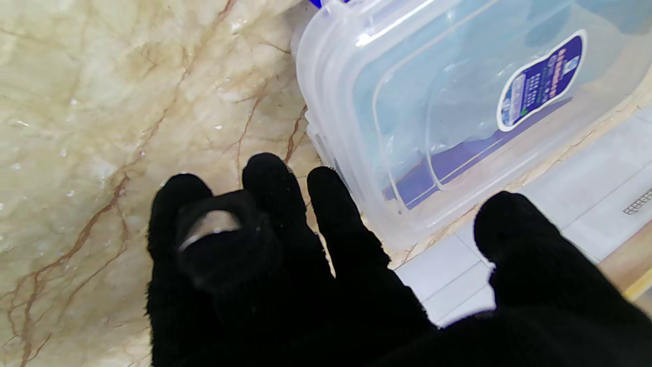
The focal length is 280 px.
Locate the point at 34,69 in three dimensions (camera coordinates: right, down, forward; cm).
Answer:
(-11.9, -4.6, 11.1)

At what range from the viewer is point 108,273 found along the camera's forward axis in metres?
0.181

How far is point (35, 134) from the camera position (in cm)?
12.3

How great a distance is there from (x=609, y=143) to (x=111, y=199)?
1.937ft

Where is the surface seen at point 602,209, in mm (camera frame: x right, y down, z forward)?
(350, 34, 346)

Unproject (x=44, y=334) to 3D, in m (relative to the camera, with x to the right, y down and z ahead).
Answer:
(-0.193, 0.104, 0.186)

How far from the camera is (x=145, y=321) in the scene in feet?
0.722

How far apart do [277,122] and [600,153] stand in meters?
0.480

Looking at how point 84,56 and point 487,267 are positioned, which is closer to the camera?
point 84,56

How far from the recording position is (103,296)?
0.622ft

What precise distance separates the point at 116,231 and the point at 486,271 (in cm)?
37.7

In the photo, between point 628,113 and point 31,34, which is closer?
point 31,34

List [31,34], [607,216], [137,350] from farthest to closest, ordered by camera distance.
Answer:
[607,216] → [137,350] → [31,34]

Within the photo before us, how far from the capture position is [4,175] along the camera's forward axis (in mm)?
127

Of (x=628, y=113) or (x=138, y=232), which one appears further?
(x=628, y=113)

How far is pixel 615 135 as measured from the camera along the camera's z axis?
40.4cm

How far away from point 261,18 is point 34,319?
23.4 centimetres

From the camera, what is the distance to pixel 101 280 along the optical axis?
7.14 inches

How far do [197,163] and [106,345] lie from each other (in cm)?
17.9

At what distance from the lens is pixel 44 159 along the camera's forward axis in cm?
13.0

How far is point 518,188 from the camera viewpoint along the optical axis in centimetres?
39.4

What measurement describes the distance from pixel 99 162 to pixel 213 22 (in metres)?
0.092

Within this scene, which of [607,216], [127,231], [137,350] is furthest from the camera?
[607,216]
